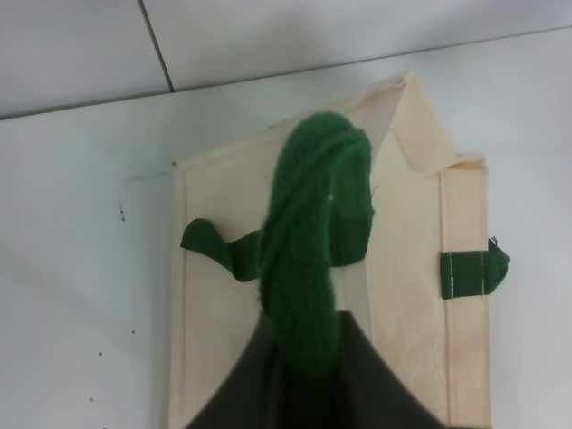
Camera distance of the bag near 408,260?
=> 45.0 cm
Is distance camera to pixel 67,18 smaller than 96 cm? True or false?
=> True
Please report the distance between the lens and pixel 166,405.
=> 46.7 cm
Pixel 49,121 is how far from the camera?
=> 53.4 cm
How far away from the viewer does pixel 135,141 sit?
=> 52.8 cm
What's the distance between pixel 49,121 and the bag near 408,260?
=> 36.1 cm
